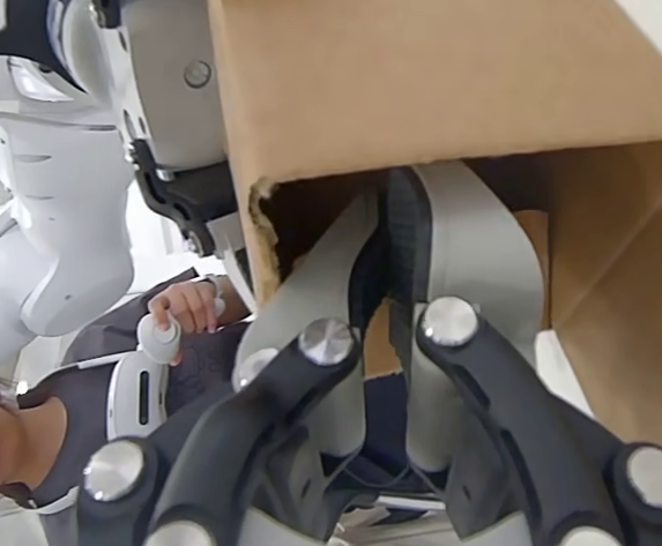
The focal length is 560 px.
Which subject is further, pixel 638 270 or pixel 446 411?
pixel 638 270

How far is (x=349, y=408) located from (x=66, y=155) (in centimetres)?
31.7

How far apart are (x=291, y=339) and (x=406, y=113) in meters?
0.039

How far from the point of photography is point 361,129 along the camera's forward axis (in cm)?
7.9

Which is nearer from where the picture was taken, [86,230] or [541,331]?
[541,331]

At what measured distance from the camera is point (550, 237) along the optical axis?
142 mm

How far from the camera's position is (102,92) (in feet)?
0.637

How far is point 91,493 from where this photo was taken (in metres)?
0.076

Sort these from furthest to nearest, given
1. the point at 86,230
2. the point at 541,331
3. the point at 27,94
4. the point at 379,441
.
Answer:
the point at 379,441 → the point at 86,230 → the point at 27,94 → the point at 541,331

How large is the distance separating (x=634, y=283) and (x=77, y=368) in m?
0.924

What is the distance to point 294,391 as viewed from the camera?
0.083 meters

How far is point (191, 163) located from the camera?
0.175m

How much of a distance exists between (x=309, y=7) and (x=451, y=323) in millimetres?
60

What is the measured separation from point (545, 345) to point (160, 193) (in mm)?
125

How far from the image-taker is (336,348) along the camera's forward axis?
8.7 centimetres

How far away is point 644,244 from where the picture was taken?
0.351 feet

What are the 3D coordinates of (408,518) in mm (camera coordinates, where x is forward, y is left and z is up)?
(954, -124, -400)

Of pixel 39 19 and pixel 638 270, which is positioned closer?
pixel 638 270

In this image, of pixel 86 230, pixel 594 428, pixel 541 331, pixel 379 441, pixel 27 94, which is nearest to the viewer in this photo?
pixel 594 428

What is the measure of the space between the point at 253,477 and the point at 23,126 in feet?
0.994

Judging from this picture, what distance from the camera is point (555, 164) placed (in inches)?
5.22

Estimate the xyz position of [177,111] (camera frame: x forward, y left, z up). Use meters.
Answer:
(0.165, 0.047, 0.048)

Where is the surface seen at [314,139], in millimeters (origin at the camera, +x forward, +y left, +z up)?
(79, 3, 19)
